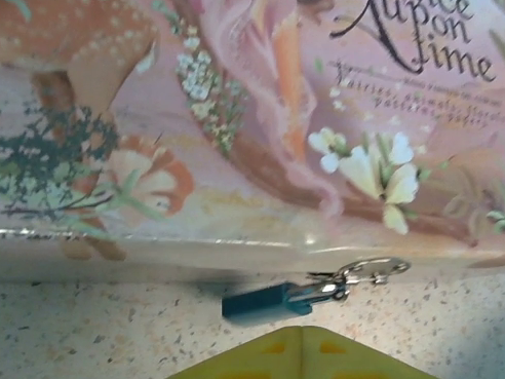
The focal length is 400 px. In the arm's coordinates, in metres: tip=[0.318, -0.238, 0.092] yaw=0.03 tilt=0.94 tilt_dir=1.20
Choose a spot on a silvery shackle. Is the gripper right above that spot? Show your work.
Silvery shackle: at (324, 290)
Going straight down, the gripper lands at: (210, 349)
Error right in the picture ≈ 0.024 m
Error up in the picture ≈ 0.019 m
Picture right, in the arm's axes = (cos(yaw), sin(yaw)) = (cos(0.03), sin(0.03)) = (1.000, 0.030)
Picture up, in the arm's axes = (-sin(yaw), cos(yaw)) = (-0.030, 1.000)
Move = error right × picture right + error up × picture up = 0.024 × (1.000, 0.030) + 0.019 × (-0.030, 1.000) = (0.023, 0.020) m
Target = tip + move = (0.318, -0.238) + (0.023, 0.020) = (0.341, -0.218) m
Length of the move = √(0.023² + 0.020²) = 0.030 m
Lined up (within 0.02 m)? 0.030 ≥ 0.02, so no
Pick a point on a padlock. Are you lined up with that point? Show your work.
Padlock: at (266, 301)
Going straight down, the gripper lands at: (210, 349)
Error right in the picture ≈ 0.005 m
Error up in the picture ≈ 0.016 m
Picture right, in the arm's axes = (cos(yaw), sin(yaw)) = (cos(0.03), sin(0.03)) = (1.000, 0.030)
Picture up, in the arm's axes = (-sin(yaw), cos(yaw)) = (-0.030, 1.000)
Move = error right × picture right + error up × picture up = 0.005 × (1.000, 0.030) + 0.016 × (-0.030, 1.000) = (0.005, 0.016) m
Target = tip + move = (0.318, -0.238) + (0.005, 0.016) = (0.323, -0.222) m
Length of the move = √(0.005² + 0.016²) = 0.017 m
Lined up (within 0.02 m)? 0.017 < 0.02, so yes
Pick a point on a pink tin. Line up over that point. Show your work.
Pink tin: at (276, 110)
Going straight down, the gripper lands at: (210, 349)
Error right in the picture ≈ -0.010 m (as if seen from straight overhead; perspective puts the point's pixel right of the landing spot)
Error up in the picture ≈ 0.059 m
Picture right, in the arm's axes = (cos(yaw), sin(yaw)) = (cos(0.03), sin(0.03)) = (1.000, 0.030)
Picture up, in the arm's axes = (-sin(yaw), cos(yaw)) = (-0.030, 1.000)
Move = error right × picture right + error up × picture up = -0.010 × (1.000, 0.030) + 0.059 × (-0.030, 1.000) = (-0.012, 0.059) m
Target = tip + move = (0.318, -0.238) + (-0.012, 0.059) = (0.306, -0.179) m
Length of the move = √((-0.012)² + 0.059²) = 0.060 m
Already lined up (within 0.02 m)? 0.060 ≥ 0.02, so no
